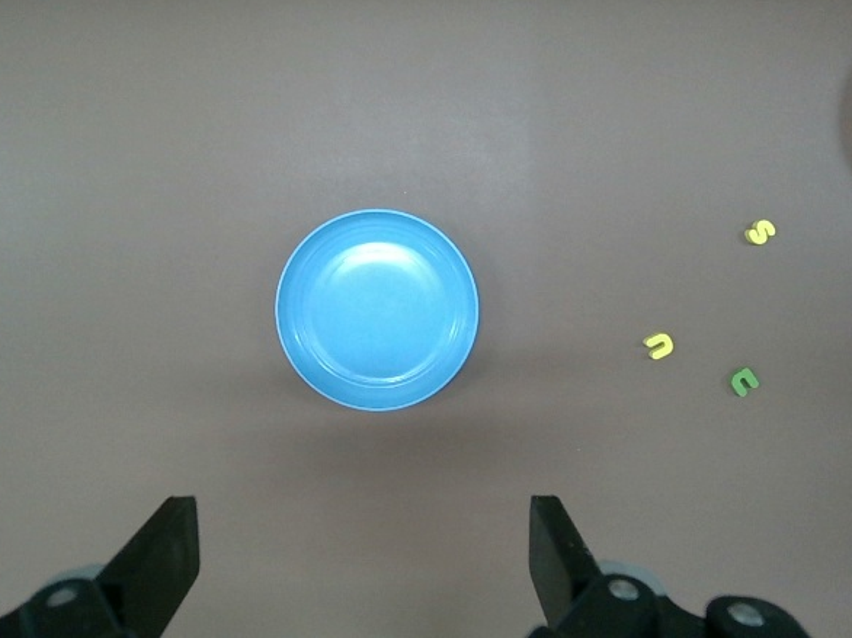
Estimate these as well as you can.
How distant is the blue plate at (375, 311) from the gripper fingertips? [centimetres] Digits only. 40.6
